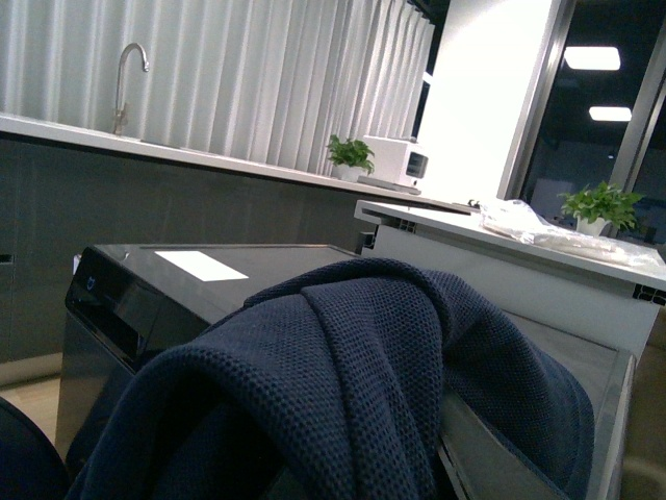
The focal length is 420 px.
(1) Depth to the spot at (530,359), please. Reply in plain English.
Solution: 9.9 centimeters, roughly.
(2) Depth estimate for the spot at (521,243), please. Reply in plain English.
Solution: Maybe 74.6 centimeters.
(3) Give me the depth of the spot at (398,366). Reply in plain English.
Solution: Maybe 7.3 centimeters.
